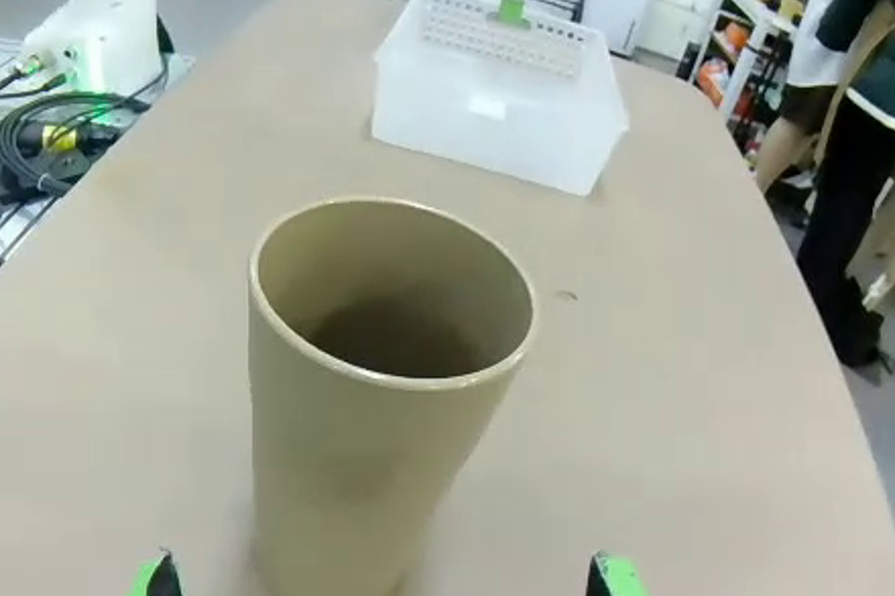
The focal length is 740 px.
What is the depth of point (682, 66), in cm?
323.9
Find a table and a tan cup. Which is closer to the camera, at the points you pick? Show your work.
Table: pixel (708, 462), depth ≈ 40.4 cm
Tan cup: pixel (387, 401), depth ≈ 18.8 cm
Depths: 18.8 < 40.4
Closer: tan cup
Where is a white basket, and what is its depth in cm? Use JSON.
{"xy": [503, 94], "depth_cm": 55.0}
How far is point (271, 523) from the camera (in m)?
0.264
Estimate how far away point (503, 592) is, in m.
0.324
